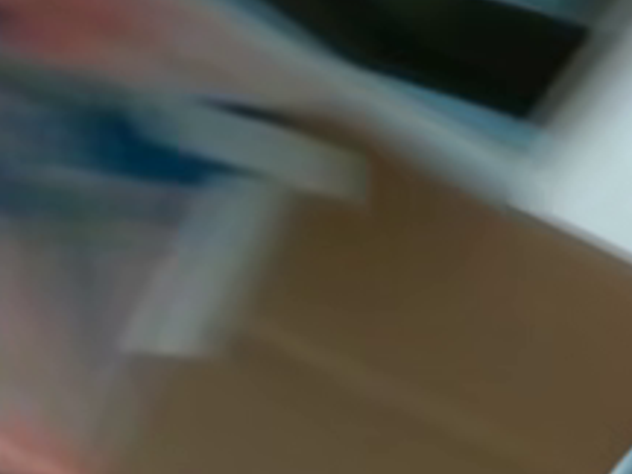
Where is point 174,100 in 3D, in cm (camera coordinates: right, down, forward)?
(-12.5, -12.7, 94.7)

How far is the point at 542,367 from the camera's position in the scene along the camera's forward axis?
2.946 ft

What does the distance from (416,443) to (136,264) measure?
0.986ft

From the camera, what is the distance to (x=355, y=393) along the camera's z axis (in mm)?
892

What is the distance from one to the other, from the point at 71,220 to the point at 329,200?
0.743 ft

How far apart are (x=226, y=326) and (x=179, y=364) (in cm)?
5.2

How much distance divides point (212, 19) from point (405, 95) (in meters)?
0.197

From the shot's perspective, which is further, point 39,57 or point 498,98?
point 39,57

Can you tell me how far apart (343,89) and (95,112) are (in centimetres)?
22.7

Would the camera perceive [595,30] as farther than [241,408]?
No

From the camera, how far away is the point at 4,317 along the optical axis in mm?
904

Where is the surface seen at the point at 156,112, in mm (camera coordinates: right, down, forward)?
(-140, -116, 944)

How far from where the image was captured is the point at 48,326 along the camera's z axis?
902 millimetres

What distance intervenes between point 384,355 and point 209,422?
0.165 metres

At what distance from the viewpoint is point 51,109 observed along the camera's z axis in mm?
943

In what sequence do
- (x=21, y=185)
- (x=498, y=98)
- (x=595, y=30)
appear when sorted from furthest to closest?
(x=21, y=185), (x=498, y=98), (x=595, y=30)

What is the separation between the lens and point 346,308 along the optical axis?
90.7cm

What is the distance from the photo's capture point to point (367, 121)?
0.946 m

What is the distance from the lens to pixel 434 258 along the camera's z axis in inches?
36.11

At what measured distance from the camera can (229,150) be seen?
937 mm

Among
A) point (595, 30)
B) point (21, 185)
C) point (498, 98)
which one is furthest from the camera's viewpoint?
point (21, 185)

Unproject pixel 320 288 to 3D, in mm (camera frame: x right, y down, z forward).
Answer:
(9, 48, 911)
